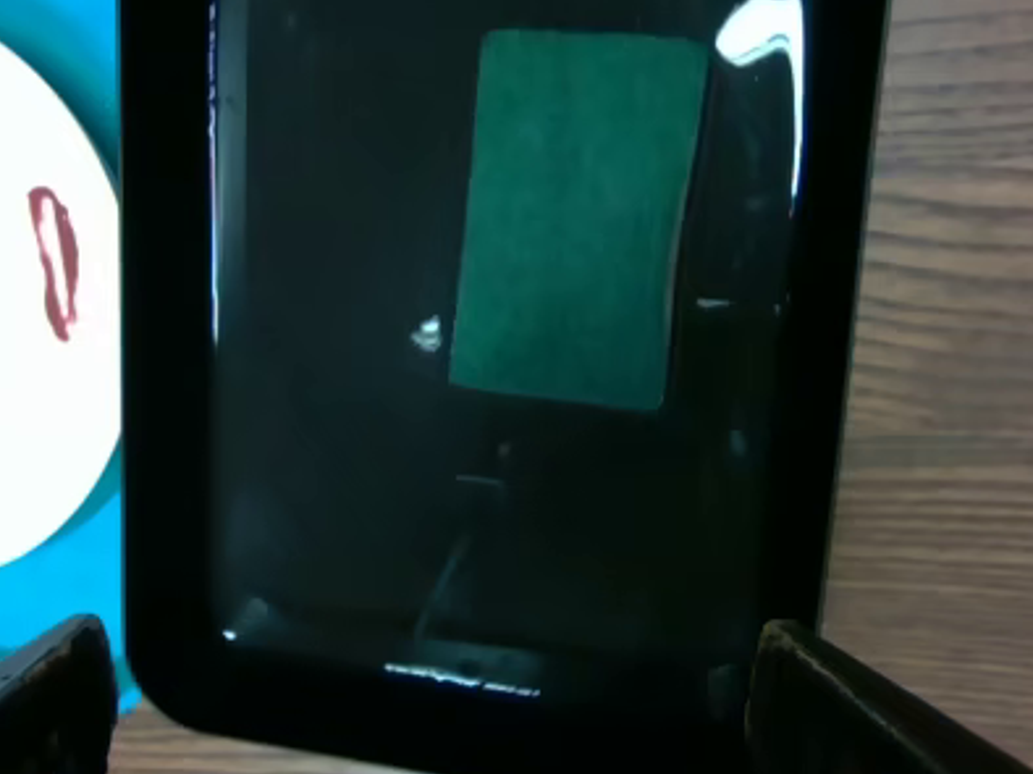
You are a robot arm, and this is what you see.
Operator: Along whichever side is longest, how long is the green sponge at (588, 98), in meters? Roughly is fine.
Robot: 0.09 m
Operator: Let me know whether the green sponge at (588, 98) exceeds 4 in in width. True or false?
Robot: false
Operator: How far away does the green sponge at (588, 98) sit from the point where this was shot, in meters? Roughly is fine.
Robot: 0.21 m
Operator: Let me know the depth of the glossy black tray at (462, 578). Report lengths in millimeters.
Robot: 261 mm
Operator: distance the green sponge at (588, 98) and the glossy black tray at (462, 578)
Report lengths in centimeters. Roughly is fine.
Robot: 14 cm
